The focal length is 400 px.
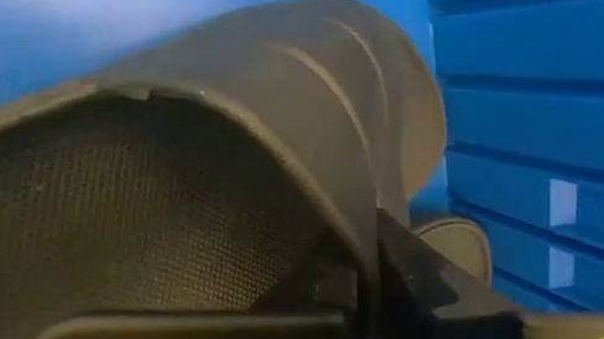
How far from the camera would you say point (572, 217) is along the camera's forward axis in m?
0.145

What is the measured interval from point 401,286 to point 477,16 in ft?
0.412

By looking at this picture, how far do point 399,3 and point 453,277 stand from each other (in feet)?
0.451

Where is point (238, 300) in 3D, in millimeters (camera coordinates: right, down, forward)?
(-20, 41, 126)

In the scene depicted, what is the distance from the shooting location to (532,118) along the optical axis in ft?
0.470

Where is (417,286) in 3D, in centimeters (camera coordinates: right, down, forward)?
(1.9, 1.9, 6.5)

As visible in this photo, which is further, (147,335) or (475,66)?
(475,66)

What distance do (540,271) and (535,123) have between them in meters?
0.066

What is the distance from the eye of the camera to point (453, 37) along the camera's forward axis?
165 millimetres

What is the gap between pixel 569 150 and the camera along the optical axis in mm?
135

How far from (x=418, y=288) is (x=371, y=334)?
0.025 m

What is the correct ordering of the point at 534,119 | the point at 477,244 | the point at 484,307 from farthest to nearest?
1. the point at 477,244
2. the point at 534,119
3. the point at 484,307

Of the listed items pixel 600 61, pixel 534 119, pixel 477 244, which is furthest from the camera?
pixel 477 244

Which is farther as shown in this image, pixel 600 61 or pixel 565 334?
pixel 600 61

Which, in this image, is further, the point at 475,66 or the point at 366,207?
the point at 475,66

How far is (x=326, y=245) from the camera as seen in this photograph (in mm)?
82

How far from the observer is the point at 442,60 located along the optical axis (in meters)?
0.174

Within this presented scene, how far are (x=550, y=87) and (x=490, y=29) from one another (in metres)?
0.031

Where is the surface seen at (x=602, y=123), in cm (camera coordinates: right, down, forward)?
(9.5, -1.5, 12.3)

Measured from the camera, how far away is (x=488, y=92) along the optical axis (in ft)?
0.518

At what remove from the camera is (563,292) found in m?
0.159

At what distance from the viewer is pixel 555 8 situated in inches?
4.83

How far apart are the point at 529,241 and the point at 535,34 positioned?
3.34 inches
